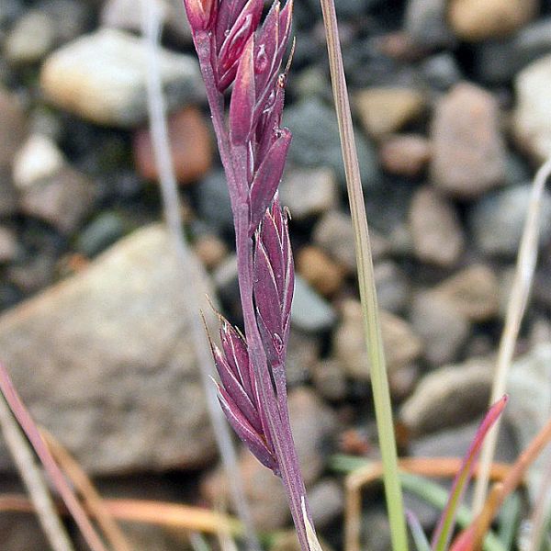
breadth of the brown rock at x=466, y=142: 1.2 centimetres
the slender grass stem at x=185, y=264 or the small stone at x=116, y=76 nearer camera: the slender grass stem
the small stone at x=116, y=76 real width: 1.5 centimetres
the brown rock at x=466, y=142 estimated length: 1.9 centimetres
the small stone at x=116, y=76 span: 2.6 centimetres
